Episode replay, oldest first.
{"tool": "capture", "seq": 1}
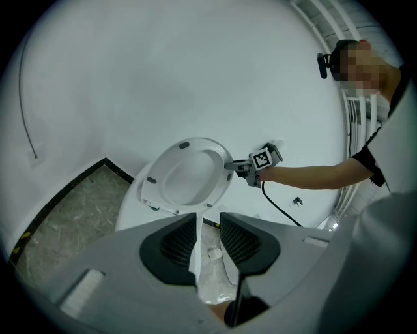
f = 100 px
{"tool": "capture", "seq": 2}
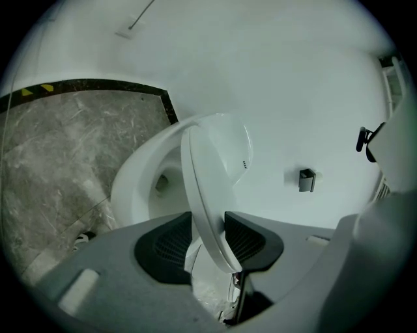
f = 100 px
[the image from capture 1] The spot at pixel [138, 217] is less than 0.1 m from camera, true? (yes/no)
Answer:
No.
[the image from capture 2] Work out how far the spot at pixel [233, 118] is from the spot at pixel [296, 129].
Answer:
0.579 m.
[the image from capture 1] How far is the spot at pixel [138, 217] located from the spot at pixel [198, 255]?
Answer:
0.342 m.
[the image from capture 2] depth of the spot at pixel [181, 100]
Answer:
0.775 m.
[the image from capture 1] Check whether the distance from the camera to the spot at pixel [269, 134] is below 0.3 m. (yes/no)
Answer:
No.
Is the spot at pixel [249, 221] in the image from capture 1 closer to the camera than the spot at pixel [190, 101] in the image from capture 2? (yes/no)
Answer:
Yes.
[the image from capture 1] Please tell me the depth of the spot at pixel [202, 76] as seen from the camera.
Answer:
0.515 m.
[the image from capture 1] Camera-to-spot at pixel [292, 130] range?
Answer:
0.719 m.
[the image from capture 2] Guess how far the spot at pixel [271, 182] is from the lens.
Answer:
0.804 m.
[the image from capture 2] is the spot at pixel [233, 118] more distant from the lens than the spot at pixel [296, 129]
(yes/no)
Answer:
No.
